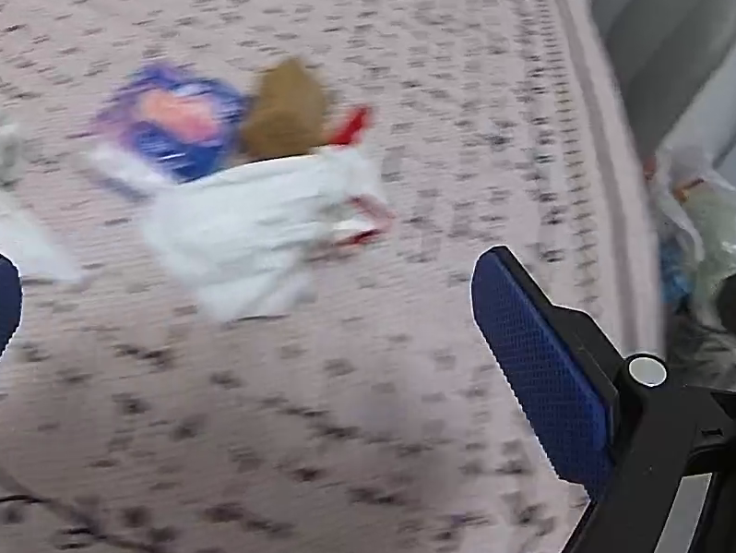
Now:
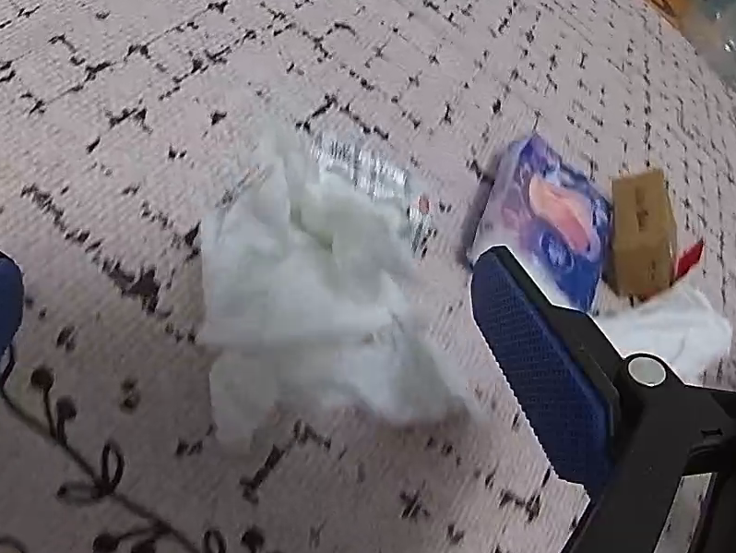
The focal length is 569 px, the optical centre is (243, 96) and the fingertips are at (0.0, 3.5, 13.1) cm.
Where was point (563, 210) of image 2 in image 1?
[184, 113]
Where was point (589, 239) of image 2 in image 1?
[214, 130]
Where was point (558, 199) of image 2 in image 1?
[180, 106]
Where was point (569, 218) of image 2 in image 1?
[188, 118]
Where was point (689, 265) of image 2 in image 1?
[353, 130]
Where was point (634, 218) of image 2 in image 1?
[264, 102]
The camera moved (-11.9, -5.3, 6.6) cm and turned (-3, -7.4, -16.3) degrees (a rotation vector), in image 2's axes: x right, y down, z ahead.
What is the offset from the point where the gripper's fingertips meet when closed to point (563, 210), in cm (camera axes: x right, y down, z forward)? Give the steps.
Match in image 1: (184, 113)
Lens distortion: too large to triangulate
Estimated depth ≈ 19.3 cm
Right of the camera ≈ 12.5 cm
Down from the camera ≈ 4.4 cm
From the fingertips = (right, down, depth) − fingertips = (12.5, 4.4, 19.3) − (0.0, 3.5, 13.1) = (12.5, 0.9, 6.2) cm
Is that point where the fingertips would close? no
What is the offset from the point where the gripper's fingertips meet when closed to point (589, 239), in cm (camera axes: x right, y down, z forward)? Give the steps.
Match in image 1: (214, 130)
Lens distortion: too large to triangulate
Estimated depth ≈ 18.8 cm
Right of the camera ≈ 13.6 cm
Down from the camera ≈ 5.6 cm
From the fingertips = (right, down, depth) − fingertips = (13.6, 5.6, 18.8) − (0.0, 3.5, 13.1) = (13.6, 2.1, 5.7) cm
Is that point where the fingertips would close? no
